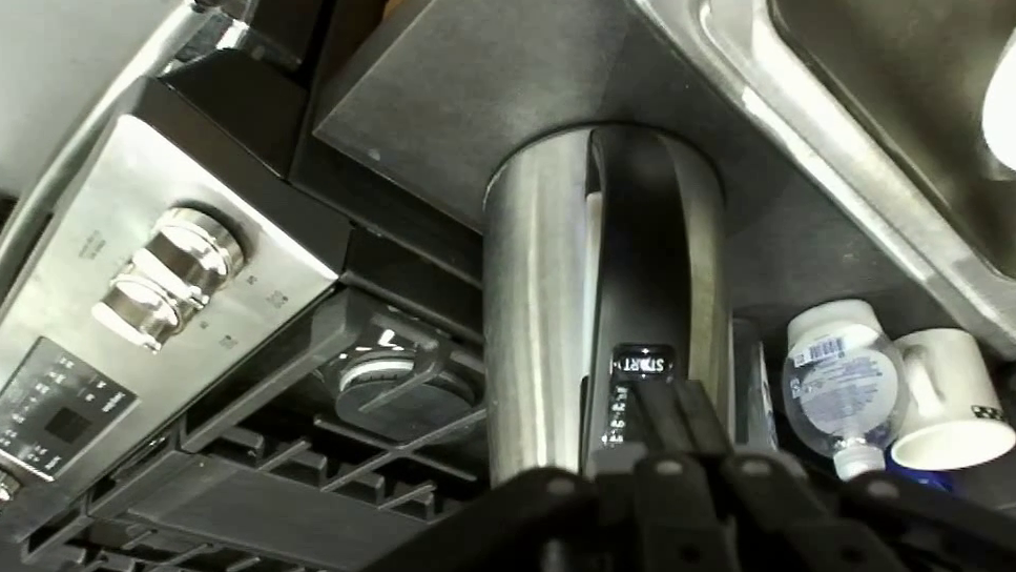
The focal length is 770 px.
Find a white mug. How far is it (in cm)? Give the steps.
Position in the image: (952, 400)
Endpoints: (953, 329), (953, 469)
Size in the image = 469 - 329 = 140 px
Real size ~ 10.9 cm
Distance from the camera = focal length * real size / size in the image = 770 * 10.9 / 140 = 60.0 cm
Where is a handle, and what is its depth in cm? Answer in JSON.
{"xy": [642, 231], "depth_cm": 31.4}
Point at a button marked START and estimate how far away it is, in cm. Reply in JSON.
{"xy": [643, 362], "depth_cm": 30.3}
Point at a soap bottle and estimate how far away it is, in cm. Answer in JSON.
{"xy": [843, 383], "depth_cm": 55.6}
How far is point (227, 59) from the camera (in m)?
0.448
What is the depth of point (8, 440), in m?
0.713
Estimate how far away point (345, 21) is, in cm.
52.9
